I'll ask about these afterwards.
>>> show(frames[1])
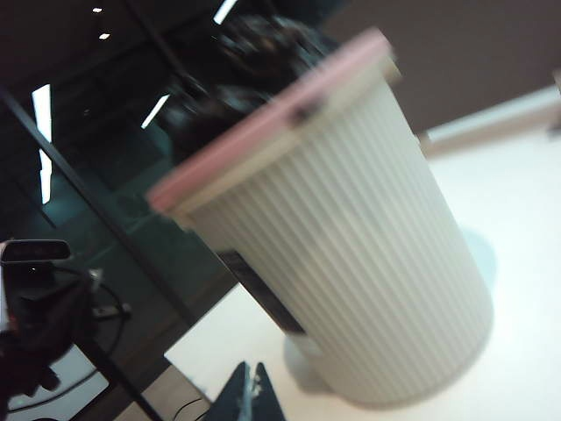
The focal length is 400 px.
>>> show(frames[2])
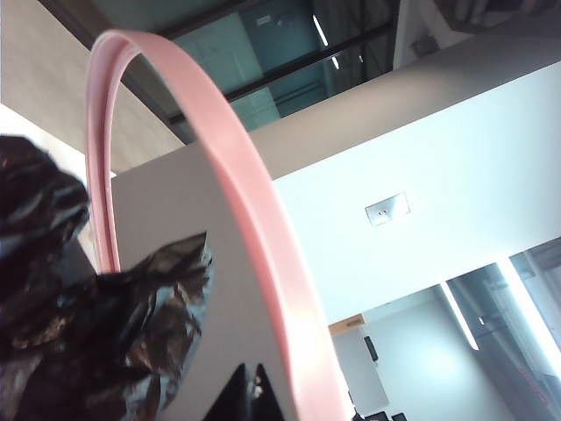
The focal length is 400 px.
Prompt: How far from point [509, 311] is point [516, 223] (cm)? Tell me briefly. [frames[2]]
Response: 328.7 cm or so.

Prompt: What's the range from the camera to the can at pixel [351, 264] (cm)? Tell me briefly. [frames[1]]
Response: Estimated at 30.6 cm.

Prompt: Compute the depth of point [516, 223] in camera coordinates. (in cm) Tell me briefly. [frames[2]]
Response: 220.9 cm.

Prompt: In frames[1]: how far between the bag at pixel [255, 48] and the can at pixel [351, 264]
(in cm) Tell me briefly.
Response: Around 19.5 cm, point to point.

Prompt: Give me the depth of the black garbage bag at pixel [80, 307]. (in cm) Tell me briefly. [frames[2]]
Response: 18.1 cm, roughly.

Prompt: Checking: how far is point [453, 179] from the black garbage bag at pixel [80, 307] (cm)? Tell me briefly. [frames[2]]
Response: Straight line: 212.0 cm.

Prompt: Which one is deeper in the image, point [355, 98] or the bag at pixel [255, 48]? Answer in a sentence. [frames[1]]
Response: The bag at pixel [255, 48] is farther.

